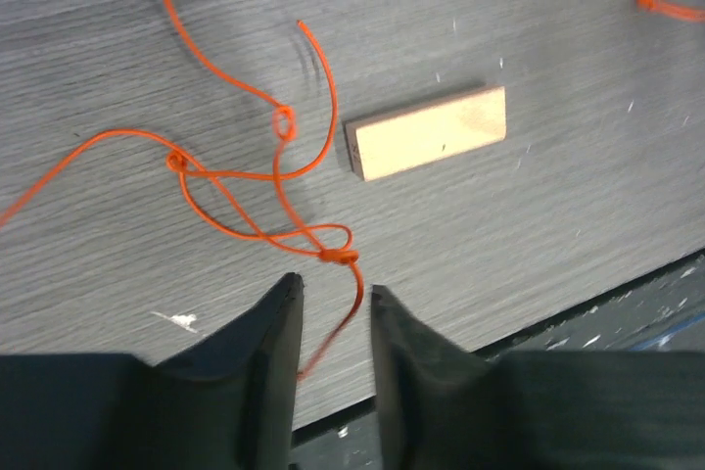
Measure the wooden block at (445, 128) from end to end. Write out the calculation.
Physical size ≈ 7.6 cm
Edge pixels: (350, 154), (504, 113)
Size in the image = sqrt((504 - 350)^2 + (154 - 113)^2) = 159 px
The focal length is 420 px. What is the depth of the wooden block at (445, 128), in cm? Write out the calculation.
Depth = focal length * physical size / size in the image = 420 * 7.6 / 159 = 20.1 cm
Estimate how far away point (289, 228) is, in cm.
20.2
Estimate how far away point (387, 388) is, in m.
0.082
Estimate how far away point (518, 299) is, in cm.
27.1
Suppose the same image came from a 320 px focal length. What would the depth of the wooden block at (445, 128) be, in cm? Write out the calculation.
Depth = focal length * physical size / size in the image = 320 * 7.6 / 159 = 15.3 cm
